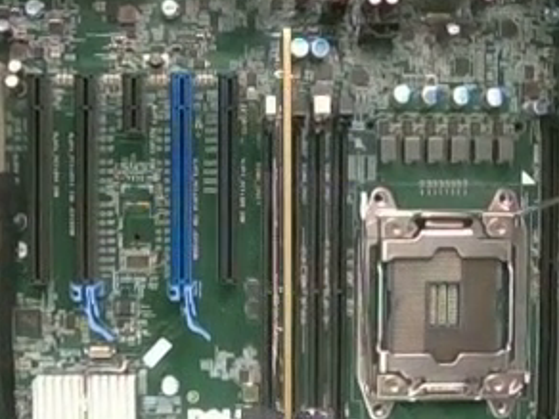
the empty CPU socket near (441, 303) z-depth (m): 0.34
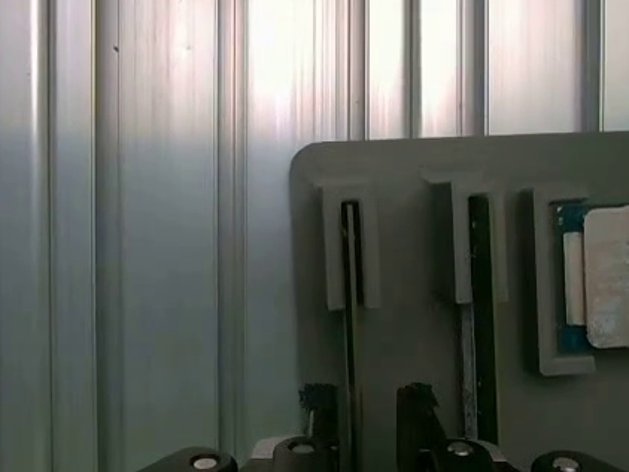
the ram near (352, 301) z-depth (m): 0.16
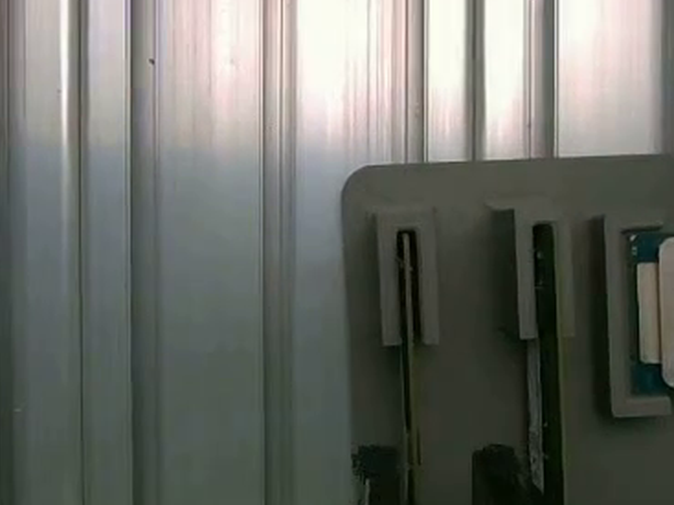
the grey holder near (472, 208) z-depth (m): 0.21
